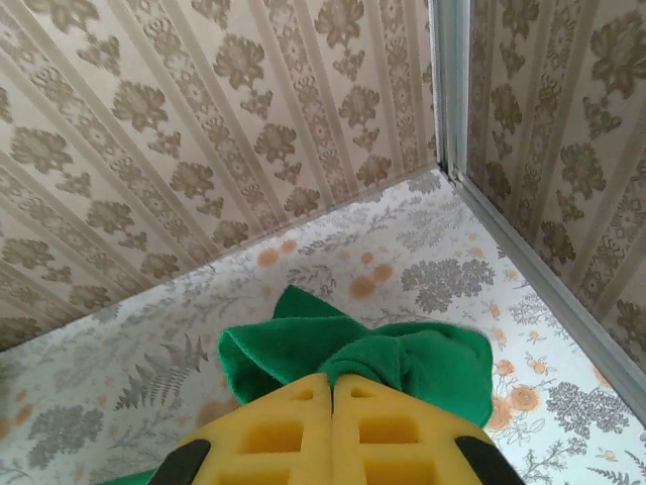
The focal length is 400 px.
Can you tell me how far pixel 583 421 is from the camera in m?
0.429

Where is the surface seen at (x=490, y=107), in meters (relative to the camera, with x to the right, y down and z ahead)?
(0.235, -0.193, 0.561)

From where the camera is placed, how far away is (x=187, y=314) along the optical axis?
2.155ft

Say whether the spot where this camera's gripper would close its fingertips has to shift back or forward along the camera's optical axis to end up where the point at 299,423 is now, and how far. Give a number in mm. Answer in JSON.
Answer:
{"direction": "back", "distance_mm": 23}

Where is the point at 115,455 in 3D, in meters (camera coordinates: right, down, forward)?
(-0.293, 0.296, 0.543)

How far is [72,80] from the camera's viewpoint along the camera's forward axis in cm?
46.0

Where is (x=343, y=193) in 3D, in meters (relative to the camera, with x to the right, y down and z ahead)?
(0.033, -0.090, 0.729)

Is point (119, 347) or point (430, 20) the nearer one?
point (430, 20)

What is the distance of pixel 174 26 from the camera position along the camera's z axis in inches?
17.92

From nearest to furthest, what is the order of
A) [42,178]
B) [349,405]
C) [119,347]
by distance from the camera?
[349,405]
[42,178]
[119,347]

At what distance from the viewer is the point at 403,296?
57.5cm

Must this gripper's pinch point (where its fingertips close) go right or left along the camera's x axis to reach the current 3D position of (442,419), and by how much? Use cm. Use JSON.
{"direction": "right", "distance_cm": 1.9}

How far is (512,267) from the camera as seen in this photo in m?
0.558

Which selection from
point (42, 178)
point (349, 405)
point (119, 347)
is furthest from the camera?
point (119, 347)

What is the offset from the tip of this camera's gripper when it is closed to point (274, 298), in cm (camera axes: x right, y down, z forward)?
(-8.4, 5.4, 53.9)

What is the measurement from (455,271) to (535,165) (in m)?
0.179

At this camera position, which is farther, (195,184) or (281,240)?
(281,240)

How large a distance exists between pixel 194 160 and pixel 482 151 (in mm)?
456

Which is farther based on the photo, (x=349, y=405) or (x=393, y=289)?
(x=393, y=289)

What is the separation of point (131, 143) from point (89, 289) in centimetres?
31.3

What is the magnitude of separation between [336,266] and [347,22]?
0.349 m

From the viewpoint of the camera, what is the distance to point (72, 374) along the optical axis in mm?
643

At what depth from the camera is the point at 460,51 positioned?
0.557 m

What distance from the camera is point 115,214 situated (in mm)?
609

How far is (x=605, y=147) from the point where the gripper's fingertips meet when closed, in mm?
424

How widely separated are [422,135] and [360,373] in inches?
26.04

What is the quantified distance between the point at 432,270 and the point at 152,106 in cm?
45.0
